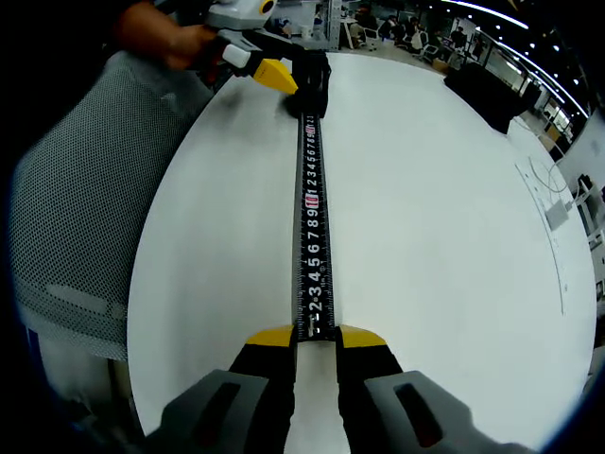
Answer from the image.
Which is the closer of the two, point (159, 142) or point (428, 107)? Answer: Point (159, 142).
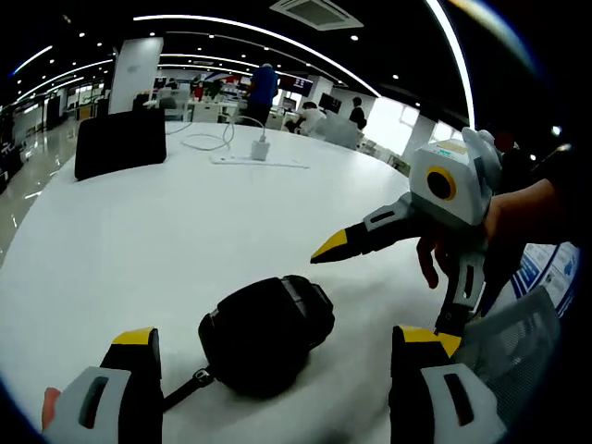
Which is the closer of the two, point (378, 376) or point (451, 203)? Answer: Point (451, 203).
